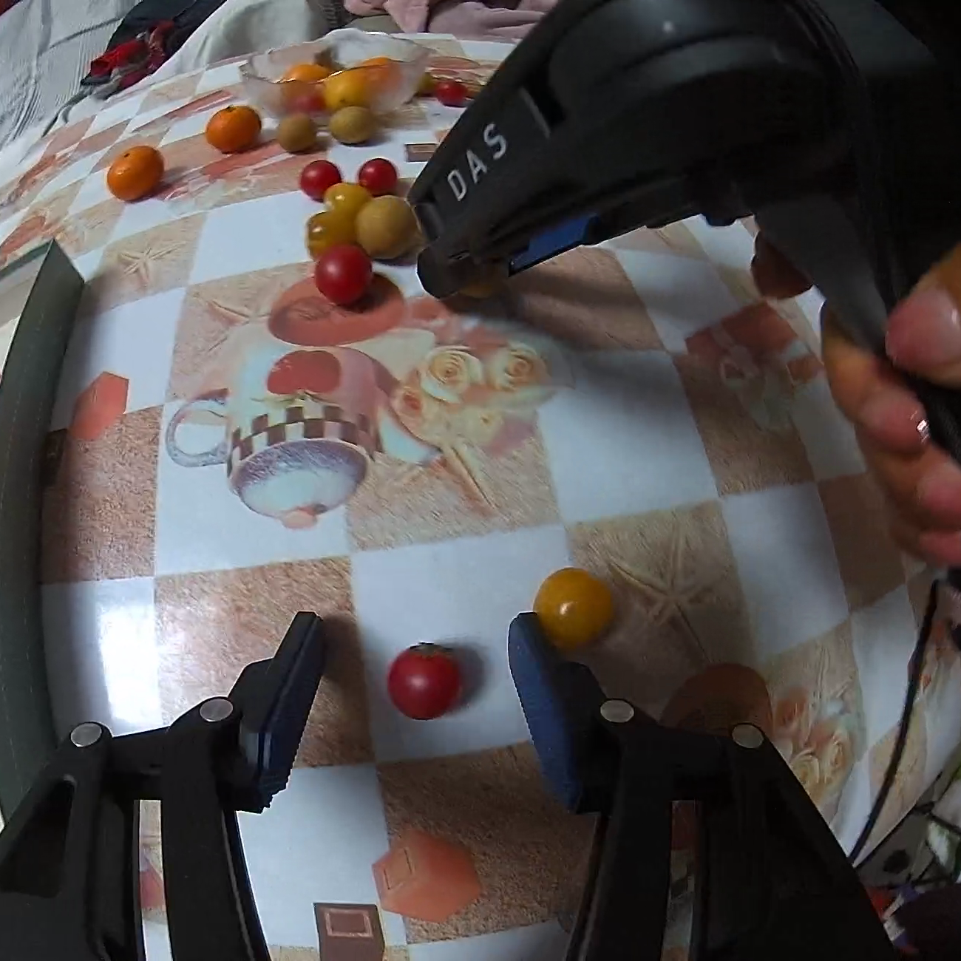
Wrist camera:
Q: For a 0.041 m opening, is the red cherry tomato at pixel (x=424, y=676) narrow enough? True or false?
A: True
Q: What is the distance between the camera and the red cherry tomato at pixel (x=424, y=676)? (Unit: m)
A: 0.109 m
